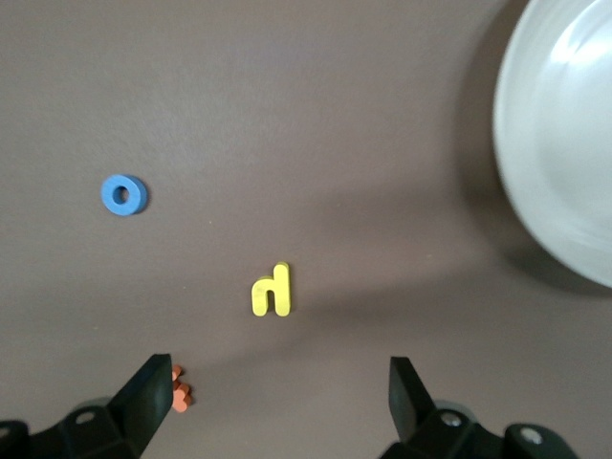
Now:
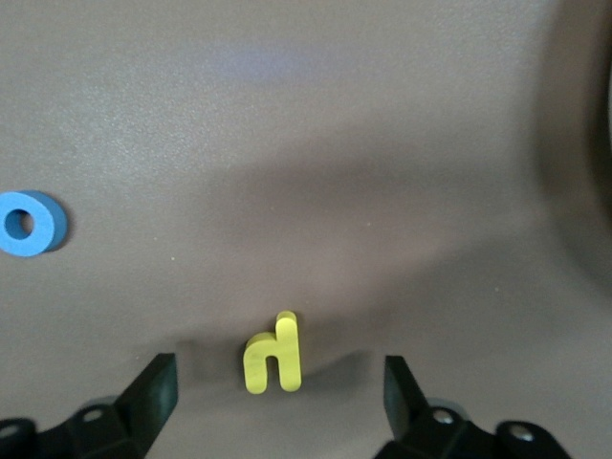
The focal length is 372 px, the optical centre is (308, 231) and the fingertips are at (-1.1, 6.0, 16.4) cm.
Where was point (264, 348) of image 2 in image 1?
[265, 285]
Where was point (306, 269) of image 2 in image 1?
[296, 234]
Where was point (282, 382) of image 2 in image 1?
[277, 309]
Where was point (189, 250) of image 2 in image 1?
[221, 217]
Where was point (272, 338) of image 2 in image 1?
[270, 278]
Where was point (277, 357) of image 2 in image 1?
[274, 291]
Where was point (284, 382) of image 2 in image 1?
[278, 309]
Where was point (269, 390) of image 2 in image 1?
[268, 313]
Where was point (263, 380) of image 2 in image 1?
[264, 306]
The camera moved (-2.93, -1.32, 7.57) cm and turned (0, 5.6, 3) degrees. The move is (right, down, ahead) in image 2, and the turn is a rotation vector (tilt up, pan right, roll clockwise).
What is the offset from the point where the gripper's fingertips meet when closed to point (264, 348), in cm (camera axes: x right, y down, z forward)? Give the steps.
Match in image 1: (265, 285)
Lens distortion: small
Corrected for the turn = (265, 285) rotated by (0, -5.6, -3) degrees = (231, 289)
Disparity in y = 289 - 348 = -59 px
Pixels from centre = 289 - 231 = 58 px
Depth = (focal length · move down - pixels from centre · move ahead) / disparity = (372 · (-1.32) - 58 · 7.57) / (-59) = (-491.04 - 439.06) / (-59) = -930.1 / (-59) = 15.8 cm
Right of the camera = (x - centre x) · depth / focal length = (264 - 308) · 15.8 / 372 = -1.9 cm
Down from the camera = (y - centre y) · depth / focal length = (348 - 231) · 15.8 / 372 = 5.0 cm
Offset = (right, down, depth) - fingertips = (-1.9, 5.0, 15.8) - (-1.1, 6.0, 16.4) = (-0.8, -1.0, -0.6) cm
Between the fingers? maybe
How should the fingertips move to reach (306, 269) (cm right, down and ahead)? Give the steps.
Match in image 1: (296, 234)
Lens distortion: small
Corrected for the turn = (296, 234) rotated by (0, -5.6, -3) degrees = (260, 236)
Disparity in x = 260 - 306 = -46 px
Pixels from centre = 260 - 308 = -48 px
Depth = (focal length · move right - pixels from centre · move ahead) / disparity = (372 · (-2.93) - (-48) · 7.57) / (-46) = (-1089.96 - (-363.36)) / (-46) = -726.6 / (-46) = 15.8 cm
Right of the camera = (x - centre x) · depth / focal length = (306 - 308) · 15.8 / 372 = -0.1 cm
Down from the camera = (y - centre y) · depth / focal length = (269 - 231) · 15.8 / 372 = 1.6 cm
Offset = (right, down, depth) - fingertips = (-0.1, 1.6, 15.8) - (-1.1, 6.0, 16.4) = (1.0, -4.4, -0.6) cm
Between the fingers? no
